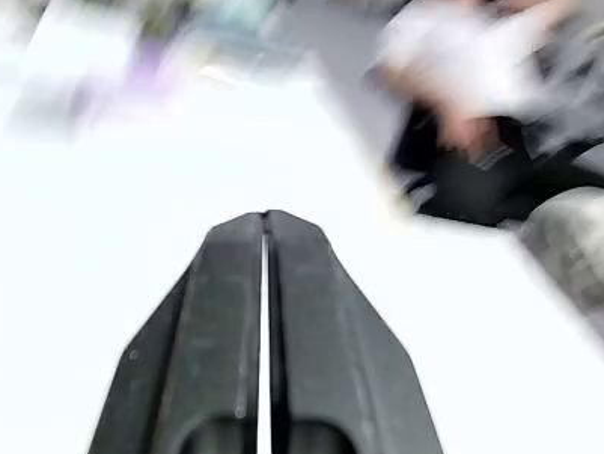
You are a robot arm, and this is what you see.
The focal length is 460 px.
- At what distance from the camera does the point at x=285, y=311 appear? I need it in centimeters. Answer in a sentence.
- The distance between the lens and the point at x=285, y=311 is 6.4 cm.
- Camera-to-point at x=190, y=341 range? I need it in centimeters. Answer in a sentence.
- The z-distance from the camera to the point at x=190, y=341 is 6.0 cm.
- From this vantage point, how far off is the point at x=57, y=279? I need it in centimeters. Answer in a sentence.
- Looking through the camera, the point at x=57, y=279 is about 30.4 cm away.
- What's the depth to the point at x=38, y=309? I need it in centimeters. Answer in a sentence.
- From where the picture was taken, the point at x=38, y=309 is about 27.8 cm away.
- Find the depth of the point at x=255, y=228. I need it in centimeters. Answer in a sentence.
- The camera sees the point at x=255, y=228 at a depth of 8.4 cm.
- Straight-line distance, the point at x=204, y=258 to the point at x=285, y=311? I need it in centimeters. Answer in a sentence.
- The point at x=204, y=258 and the point at x=285, y=311 are 1.7 cm apart.
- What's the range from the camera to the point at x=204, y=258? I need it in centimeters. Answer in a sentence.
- In this image, the depth of the point at x=204, y=258 is roughly 7.2 cm.
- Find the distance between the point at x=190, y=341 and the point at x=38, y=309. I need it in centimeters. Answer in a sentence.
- The distance of the point at x=190, y=341 from the point at x=38, y=309 is about 26.8 cm.
